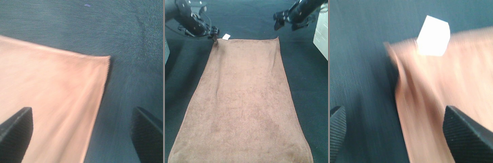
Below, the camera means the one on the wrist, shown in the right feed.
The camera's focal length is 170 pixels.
(1) Tool tip moves 50 mm along its heading. Still short of the tag at <432, 36> afterwards?
Solution: Yes.
(2) Where does the tag at <432, 36> sit, left or right, with respect to the gripper?
Solution: Right.
